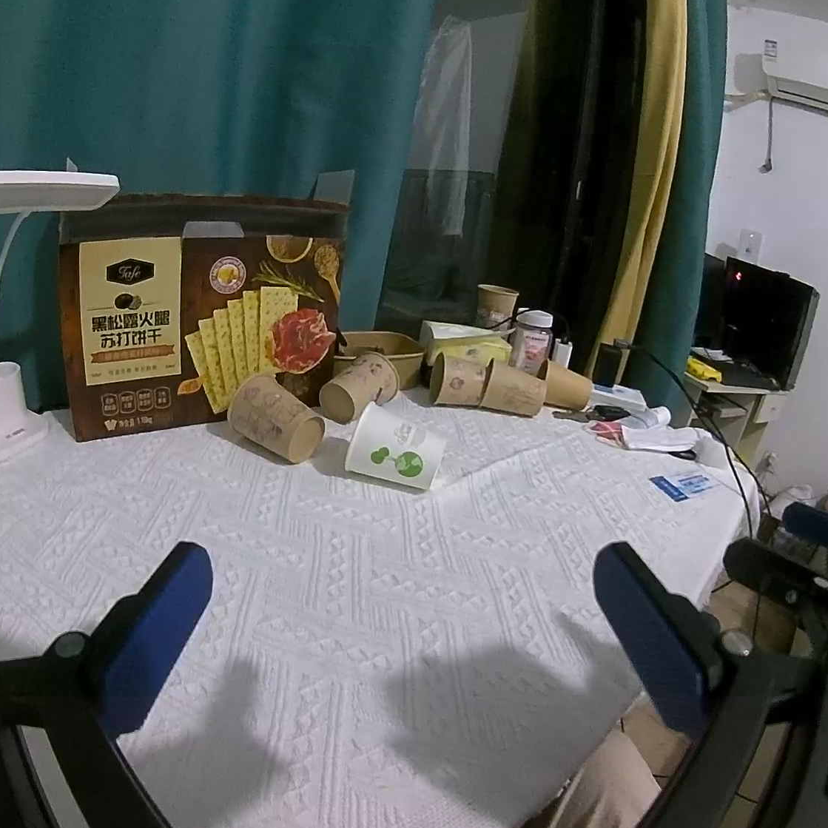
what's the real distance the brown paper cup at (275, 418) to the cracker box at (203, 313)
[A] 14.5 centimeters [B] 31.1 centimeters [C] 66.7 centimeters [D] 6.7 centimeters
Answer:
[A] 14.5 centimeters
Need the brown paper cup at (275, 418)'s length.
[A] 5.8 centimeters [B] 10.3 centimeters
Answer:
[B] 10.3 centimeters
How wide must the gripper open to fit around the brown paper cup at (275, 418)?
[A] 6.3 centimeters [B] 3.4 centimeters
Answer:
[A] 6.3 centimeters
